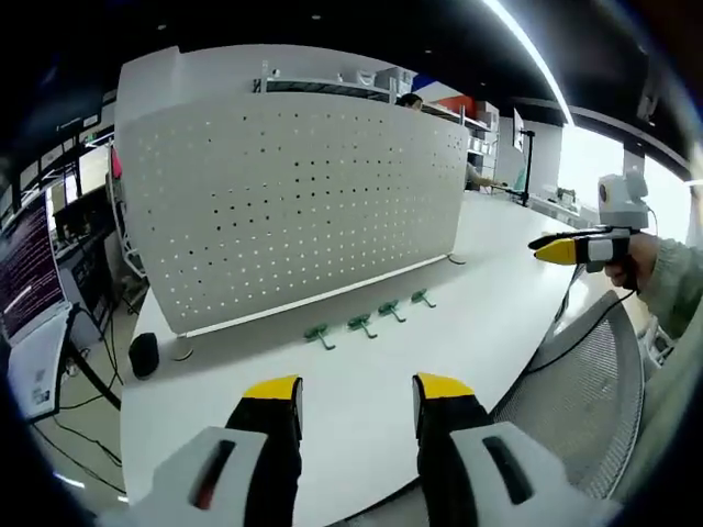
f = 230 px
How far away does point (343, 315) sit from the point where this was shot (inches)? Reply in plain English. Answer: The image puts point (343, 315) at a depth of 16.1 inches.
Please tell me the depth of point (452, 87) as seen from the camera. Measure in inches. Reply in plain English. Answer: The z-distance from the camera to point (452, 87) is 127.2 inches.
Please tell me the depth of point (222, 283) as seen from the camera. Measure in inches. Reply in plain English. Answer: Looking through the camera, point (222, 283) is about 13.0 inches away.
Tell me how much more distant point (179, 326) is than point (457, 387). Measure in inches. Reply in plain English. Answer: Seen from the camera, point (179, 326) lies further off than point (457, 387) by about 8.7 inches.
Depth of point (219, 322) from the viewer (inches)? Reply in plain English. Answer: From where the picture was taken, point (219, 322) is about 13.8 inches away.
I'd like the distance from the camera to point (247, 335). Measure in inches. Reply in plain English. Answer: By my estimate, point (247, 335) is 13.8 inches from the camera.
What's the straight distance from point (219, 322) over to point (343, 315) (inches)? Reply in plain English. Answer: Measured point to point, point (219, 322) and point (343, 315) are 8.9 inches apart.
